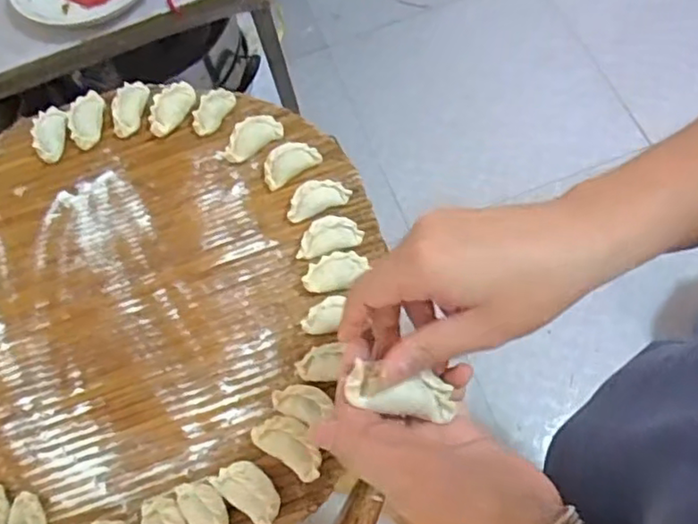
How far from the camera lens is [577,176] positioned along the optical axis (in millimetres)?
1538

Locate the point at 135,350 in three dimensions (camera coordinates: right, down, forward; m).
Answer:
(-0.183, 0.075, 0.538)

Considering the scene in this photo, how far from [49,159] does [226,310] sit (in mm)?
243

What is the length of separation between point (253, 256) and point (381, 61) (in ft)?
4.069

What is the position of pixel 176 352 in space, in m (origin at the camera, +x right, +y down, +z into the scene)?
(-0.146, 0.077, 0.534)

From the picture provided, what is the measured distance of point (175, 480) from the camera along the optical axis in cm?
49.3

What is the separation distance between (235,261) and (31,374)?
0.198m

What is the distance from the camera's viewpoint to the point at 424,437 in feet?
1.049

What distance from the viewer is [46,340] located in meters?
0.550

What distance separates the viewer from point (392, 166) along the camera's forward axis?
61.04 inches

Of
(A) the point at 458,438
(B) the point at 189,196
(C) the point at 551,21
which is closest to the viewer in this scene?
(A) the point at 458,438

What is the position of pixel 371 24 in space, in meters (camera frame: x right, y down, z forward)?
(0.062, -0.657, 1.733)

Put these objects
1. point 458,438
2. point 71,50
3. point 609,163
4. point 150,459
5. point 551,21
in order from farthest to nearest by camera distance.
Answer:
point 551,21 → point 609,163 → point 71,50 → point 150,459 → point 458,438

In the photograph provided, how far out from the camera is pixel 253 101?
0.617 m

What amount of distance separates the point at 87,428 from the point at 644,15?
1746 mm

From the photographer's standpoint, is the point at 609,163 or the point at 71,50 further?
the point at 609,163

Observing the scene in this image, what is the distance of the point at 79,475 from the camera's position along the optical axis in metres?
0.502

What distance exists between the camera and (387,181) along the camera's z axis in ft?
5.076

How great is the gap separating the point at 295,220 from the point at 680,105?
143.6 centimetres

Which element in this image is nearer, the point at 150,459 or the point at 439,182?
the point at 150,459

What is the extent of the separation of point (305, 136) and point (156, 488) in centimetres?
33.5

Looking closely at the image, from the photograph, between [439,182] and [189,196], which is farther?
[439,182]

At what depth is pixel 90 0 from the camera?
78.5 cm
